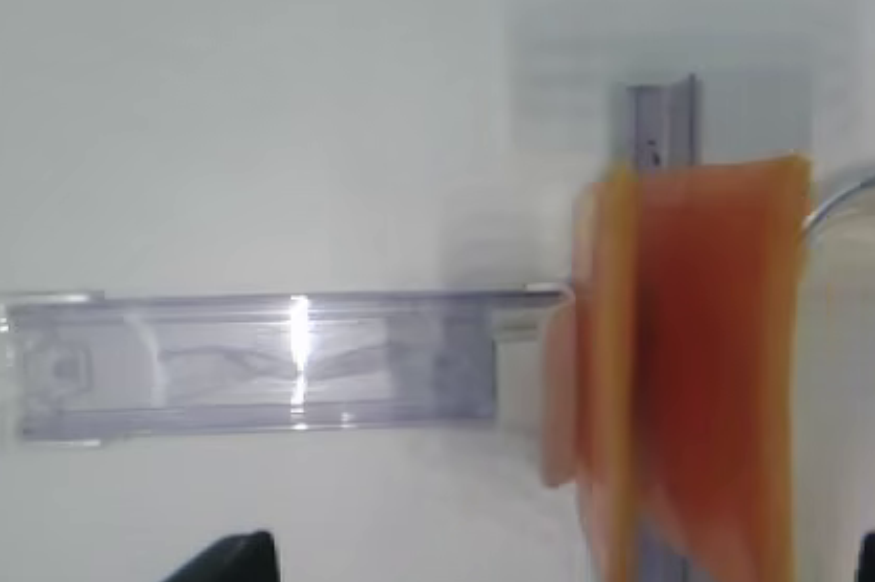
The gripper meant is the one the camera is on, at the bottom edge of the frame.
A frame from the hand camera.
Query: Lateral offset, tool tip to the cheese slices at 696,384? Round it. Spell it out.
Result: Right by three centimetres
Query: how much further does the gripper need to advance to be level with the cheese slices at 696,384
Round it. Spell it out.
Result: Eight centimetres
